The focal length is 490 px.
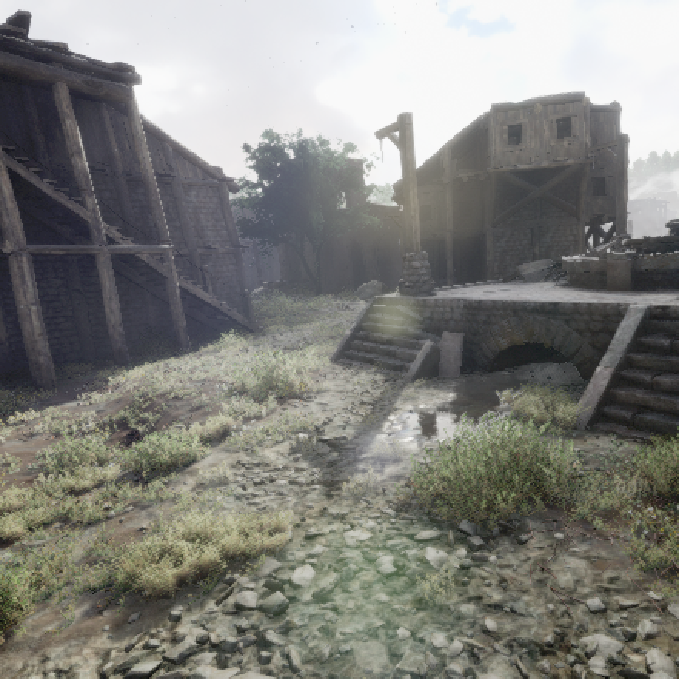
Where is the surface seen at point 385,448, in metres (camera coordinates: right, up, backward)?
(0.69, -1.60, -7.01)

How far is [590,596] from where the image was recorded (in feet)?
11.4

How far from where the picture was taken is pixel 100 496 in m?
6.62

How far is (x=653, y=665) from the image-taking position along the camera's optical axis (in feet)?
9.09

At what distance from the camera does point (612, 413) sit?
22.1 ft

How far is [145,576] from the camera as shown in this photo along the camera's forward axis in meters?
4.36

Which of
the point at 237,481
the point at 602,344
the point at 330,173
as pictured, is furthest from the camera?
the point at 330,173

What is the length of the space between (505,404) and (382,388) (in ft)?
9.30

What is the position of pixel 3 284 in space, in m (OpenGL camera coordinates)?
(-10.29, 1.62, -16.60)

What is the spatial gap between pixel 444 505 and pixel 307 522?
1.48 metres

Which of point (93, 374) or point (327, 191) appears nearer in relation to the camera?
point (93, 374)

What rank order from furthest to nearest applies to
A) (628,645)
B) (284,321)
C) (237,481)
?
(284,321), (237,481), (628,645)

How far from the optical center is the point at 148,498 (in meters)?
6.41

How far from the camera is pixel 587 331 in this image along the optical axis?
8.34 meters

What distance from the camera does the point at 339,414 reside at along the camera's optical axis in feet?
29.2

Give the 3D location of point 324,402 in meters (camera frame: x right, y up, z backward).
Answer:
(-0.27, -1.28, -9.75)

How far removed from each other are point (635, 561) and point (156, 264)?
17.5 m

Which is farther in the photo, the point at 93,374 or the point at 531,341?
the point at 93,374

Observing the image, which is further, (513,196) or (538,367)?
(513,196)

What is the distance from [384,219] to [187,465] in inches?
1379

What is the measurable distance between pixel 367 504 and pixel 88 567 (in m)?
2.83

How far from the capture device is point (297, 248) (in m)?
35.2

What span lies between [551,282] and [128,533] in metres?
13.3
